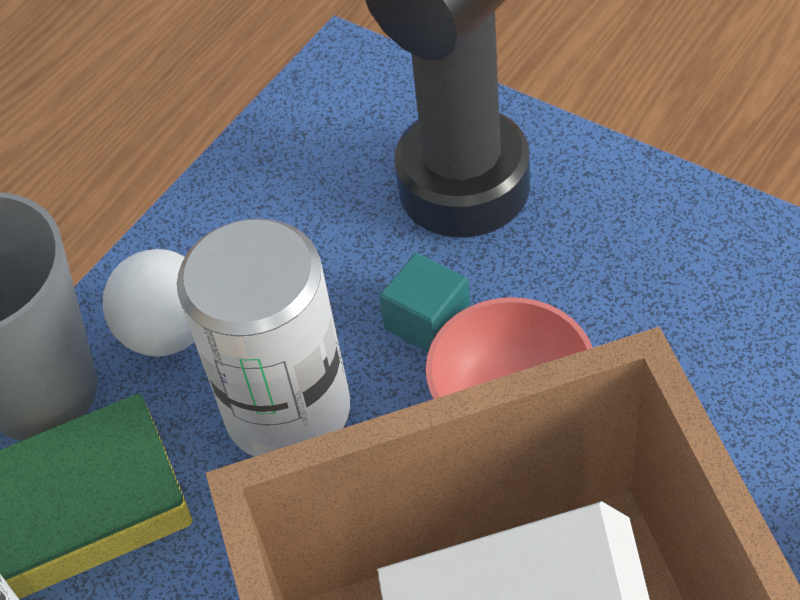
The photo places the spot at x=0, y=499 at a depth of 67.3cm.
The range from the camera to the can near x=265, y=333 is 60.8cm.
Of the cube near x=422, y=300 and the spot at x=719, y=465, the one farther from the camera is the cube near x=422, y=300.
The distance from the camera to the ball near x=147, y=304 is 70.7cm.
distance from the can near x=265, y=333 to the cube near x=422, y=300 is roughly 12.8cm
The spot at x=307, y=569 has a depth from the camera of 63.2cm.
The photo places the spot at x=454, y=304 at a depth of 72.2cm.
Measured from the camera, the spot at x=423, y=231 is 78.4cm away.
